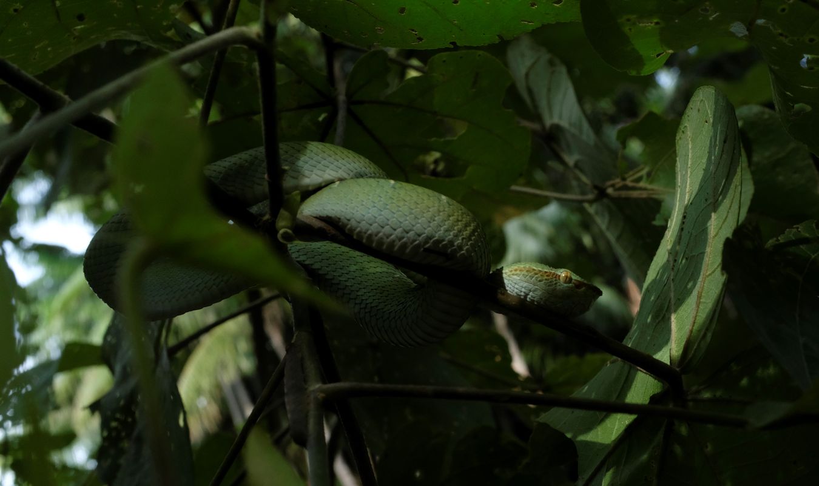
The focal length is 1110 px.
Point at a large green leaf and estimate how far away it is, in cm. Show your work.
Position in the image: (673, 287)
Opposite edges: (603, 481), (731, 107)
Apparent span = √((731 − 603)² + (481 − 107)²) = 395 px
Physical span ≈ 19.6 cm
Depth = focal length × physical span ÷ apparent span = 1110 × 19.6 ÷ 395 = 55.1 cm
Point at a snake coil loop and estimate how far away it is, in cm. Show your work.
Position in the image: (350, 269)
Opposite edges: (101, 228), (600, 293)
Apparent span = √((600 − 101)² + (293 − 228)²) = 503 px
Physical span ≈ 28.2 cm
Depth = focal length × physical span ÷ apparent span = 1110 × 28.2 ÷ 503 = 62.2 cm
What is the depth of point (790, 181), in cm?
74.4
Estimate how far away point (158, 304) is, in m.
0.614
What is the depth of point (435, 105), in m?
0.729
